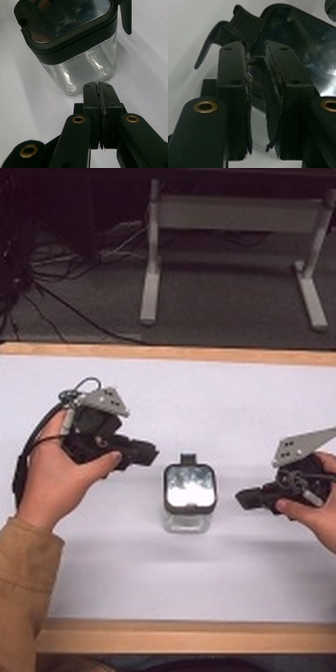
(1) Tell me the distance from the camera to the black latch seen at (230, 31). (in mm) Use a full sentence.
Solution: The camera is separated from the black latch seen at (230, 31) by 173 millimetres.
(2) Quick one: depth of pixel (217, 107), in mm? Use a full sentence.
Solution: From where the picture was taken, pixel (217, 107) is about 76 millimetres away.
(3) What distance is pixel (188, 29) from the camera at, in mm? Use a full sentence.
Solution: The estimated depth of pixel (188, 29) from the camera is 262 millimetres.
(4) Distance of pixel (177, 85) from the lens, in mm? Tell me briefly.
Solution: The range from the camera to pixel (177, 85) is 232 millimetres.
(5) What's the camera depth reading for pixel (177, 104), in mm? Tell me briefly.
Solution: Judging by eye, pixel (177, 104) is 225 millimetres from the camera.
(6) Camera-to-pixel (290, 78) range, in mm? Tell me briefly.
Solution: From the lens, pixel (290, 78) is about 86 millimetres away.
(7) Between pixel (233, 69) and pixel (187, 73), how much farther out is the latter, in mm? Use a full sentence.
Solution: Compared with pixel (233, 69), pixel (187, 73) is farther from the lens by 149 millimetres.
